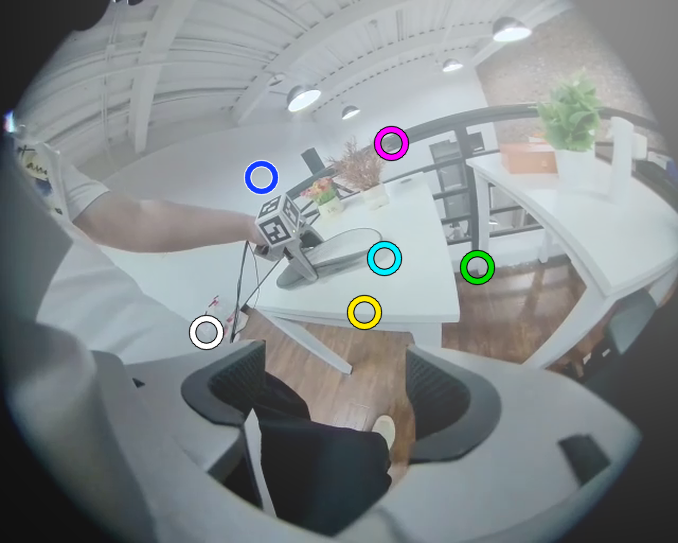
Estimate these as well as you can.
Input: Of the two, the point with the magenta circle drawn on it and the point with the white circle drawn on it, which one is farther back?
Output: point with the white circle drawn on it
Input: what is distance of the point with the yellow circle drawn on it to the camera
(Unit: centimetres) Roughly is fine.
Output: 28
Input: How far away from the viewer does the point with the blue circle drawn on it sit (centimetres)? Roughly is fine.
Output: 292
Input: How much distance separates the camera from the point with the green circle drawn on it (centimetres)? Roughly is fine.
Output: 108
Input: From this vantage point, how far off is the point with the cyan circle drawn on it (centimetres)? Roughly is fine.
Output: 36
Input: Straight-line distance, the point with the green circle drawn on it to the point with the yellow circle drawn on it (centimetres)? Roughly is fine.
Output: 138
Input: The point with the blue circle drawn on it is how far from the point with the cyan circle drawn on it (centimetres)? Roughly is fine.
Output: 361
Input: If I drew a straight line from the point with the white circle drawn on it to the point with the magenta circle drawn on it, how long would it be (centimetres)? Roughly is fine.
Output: 263
